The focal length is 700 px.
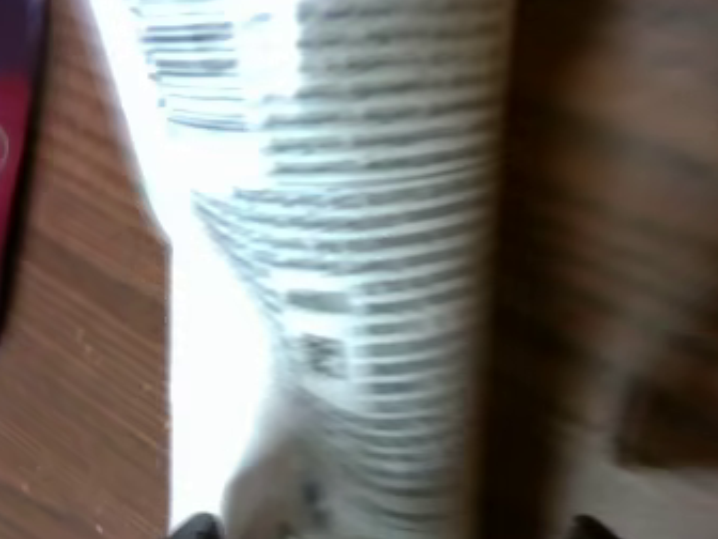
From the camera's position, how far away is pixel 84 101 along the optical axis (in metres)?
0.136

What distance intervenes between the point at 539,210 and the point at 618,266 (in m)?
0.013

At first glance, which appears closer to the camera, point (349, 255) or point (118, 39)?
point (349, 255)

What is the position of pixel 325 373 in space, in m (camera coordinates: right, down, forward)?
(-0.004, 0.014, 0.096)

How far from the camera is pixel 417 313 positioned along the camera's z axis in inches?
3.63

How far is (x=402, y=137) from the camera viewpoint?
0.083 meters

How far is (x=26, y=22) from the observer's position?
13.1 centimetres

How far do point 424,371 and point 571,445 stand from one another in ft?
0.095

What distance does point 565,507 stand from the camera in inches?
4.31

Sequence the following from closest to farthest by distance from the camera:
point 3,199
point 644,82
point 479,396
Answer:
point 644,82
point 479,396
point 3,199

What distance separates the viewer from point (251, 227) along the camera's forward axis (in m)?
0.093

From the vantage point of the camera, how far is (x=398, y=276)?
9.0 centimetres

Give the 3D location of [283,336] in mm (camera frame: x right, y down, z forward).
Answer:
(-11, 10, 98)

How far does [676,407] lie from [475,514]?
0.042 meters

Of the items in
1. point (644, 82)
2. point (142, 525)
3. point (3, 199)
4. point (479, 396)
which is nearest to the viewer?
point (644, 82)

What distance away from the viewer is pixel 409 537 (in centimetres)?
10.4

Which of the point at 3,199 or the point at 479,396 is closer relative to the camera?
the point at 479,396

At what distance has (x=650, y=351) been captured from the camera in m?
0.094

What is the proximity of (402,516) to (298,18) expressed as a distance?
71 mm

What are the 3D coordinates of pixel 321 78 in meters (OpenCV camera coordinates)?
(-0.004, -0.022, 0.080)

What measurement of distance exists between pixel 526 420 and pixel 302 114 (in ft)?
0.195

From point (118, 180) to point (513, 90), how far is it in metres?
0.083

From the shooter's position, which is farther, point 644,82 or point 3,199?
point 3,199
